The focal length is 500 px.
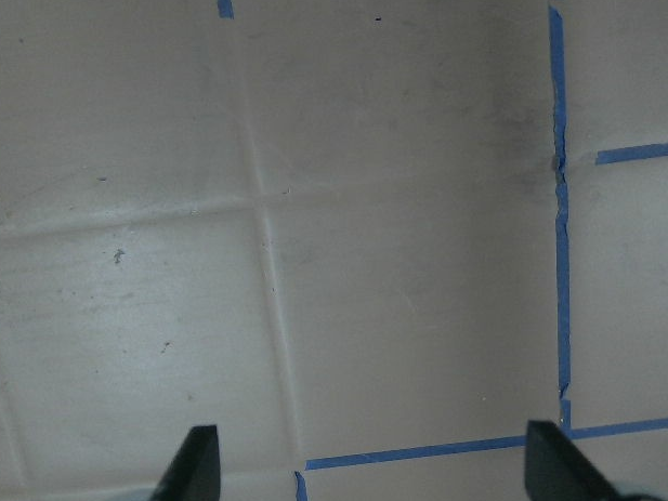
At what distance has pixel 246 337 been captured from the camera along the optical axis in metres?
0.423

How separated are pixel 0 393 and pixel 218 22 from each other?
362mm

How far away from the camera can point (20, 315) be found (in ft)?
1.372

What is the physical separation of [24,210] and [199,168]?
0.481 ft

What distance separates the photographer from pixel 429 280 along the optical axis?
0.415 metres

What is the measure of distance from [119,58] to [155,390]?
0.271m

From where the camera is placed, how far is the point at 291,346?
425mm

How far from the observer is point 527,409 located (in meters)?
0.438

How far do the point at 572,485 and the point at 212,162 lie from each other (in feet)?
1.117

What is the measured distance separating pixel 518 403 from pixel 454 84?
0.273 m

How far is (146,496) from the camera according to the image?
1.478ft

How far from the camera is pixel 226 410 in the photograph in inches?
17.19

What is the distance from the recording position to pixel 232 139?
392 mm

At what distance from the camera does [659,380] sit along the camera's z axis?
43.3cm

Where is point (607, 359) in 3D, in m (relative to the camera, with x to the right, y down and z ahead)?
(0.234, 0.094, 0.429)

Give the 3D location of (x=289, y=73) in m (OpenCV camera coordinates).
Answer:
(-0.034, -0.135, 0.383)

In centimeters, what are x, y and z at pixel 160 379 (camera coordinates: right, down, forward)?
(-14.9, 11.1, 43.0)

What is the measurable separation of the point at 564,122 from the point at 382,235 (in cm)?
16.5
